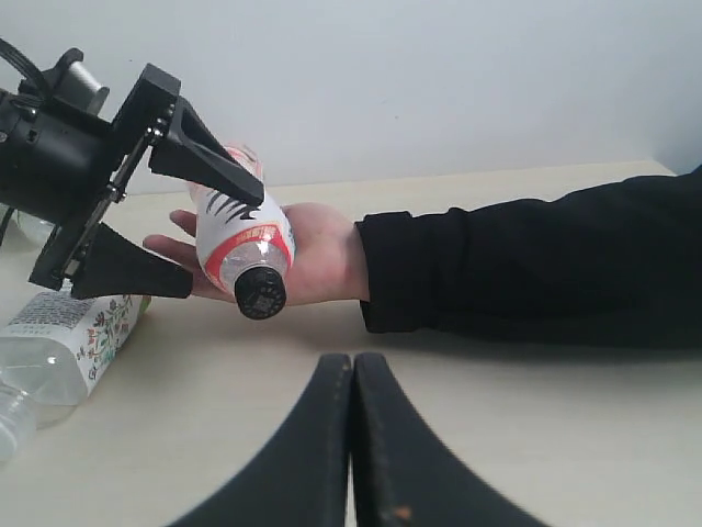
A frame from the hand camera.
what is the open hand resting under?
the hand is under a bottle with a red and white label and a black cap.
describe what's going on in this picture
a black robot gripper reaches in from the left toward a bottle at a person's open hand, with their dark-sleeved arm stretched across a pale table. clear bottles lie on the left side of the table, and a dark pointed shape sticks up at the bottom of the view. the wall behind is plain and light.
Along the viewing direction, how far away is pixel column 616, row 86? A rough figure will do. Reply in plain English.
0.66 m.
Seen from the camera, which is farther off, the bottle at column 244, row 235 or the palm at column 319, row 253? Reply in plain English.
The more distant is the palm.
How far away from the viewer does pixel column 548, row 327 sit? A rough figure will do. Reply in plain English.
0.38 m from the camera.
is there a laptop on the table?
no, there's no laptop in view.
